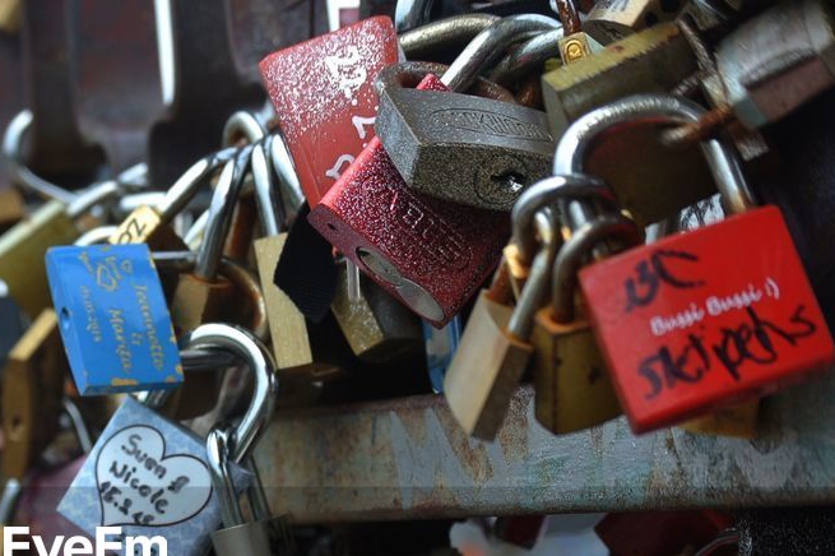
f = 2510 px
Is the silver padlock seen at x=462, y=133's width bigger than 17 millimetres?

Yep

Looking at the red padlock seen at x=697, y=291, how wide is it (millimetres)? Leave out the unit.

42

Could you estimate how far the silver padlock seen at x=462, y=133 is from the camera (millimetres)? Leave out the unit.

546

